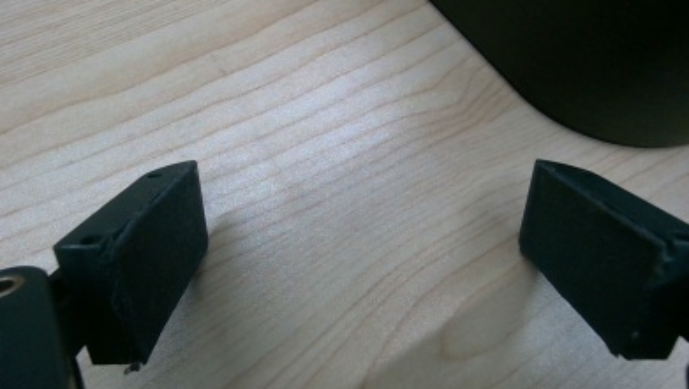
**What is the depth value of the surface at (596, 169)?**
The surface at (596, 169) lies at roughly 10.9 cm from the camera.

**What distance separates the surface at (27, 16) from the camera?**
The distance between the lens and the surface at (27, 16) is 12.8 cm.

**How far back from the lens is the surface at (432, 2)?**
The surface at (432, 2) appears at a camera distance of 13.3 cm.

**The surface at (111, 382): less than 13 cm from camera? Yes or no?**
Yes

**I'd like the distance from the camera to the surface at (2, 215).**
The depth of the surface at (2, 215) is 10.0 cm.

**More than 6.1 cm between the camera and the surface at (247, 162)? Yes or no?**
Yes

